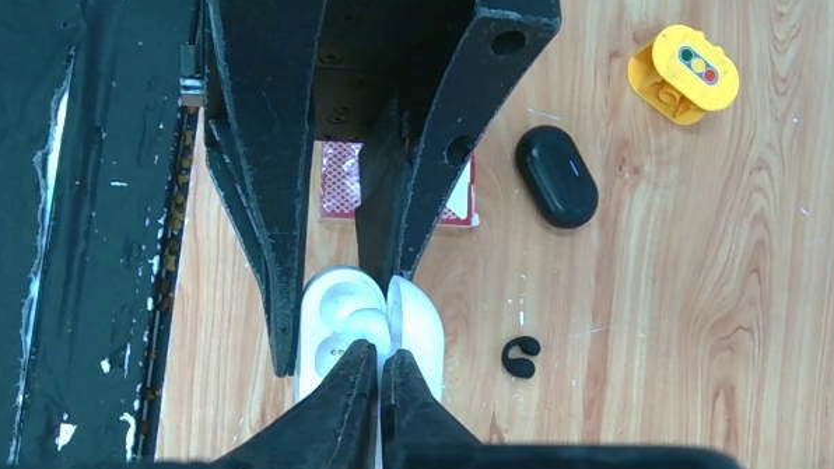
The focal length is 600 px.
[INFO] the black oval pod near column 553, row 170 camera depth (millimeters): 363
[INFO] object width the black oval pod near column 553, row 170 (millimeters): 36
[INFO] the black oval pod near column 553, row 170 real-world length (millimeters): 65
